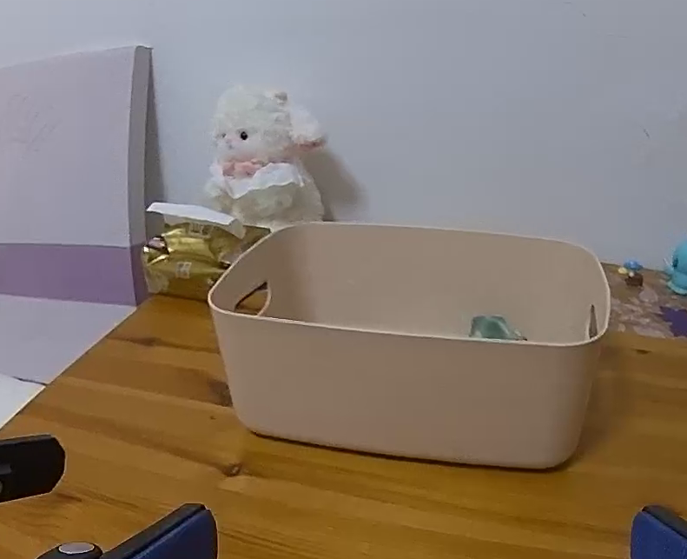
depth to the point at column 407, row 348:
40.6 centimetres.
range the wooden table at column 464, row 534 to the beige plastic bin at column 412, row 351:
12.4 centimetres.
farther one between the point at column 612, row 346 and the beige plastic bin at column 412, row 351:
The point at column 612, row 346.
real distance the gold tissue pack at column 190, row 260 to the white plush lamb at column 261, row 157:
15.2 centimetres.
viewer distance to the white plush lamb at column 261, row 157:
77.8 centimetres.
